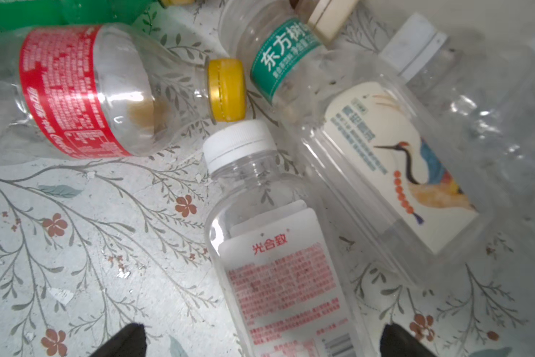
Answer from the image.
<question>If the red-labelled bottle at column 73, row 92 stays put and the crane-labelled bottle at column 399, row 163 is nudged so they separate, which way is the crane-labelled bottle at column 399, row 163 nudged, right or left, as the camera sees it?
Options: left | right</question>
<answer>right</answer>
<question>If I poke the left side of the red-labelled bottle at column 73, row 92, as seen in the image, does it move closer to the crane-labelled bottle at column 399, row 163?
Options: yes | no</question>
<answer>yes</answer>
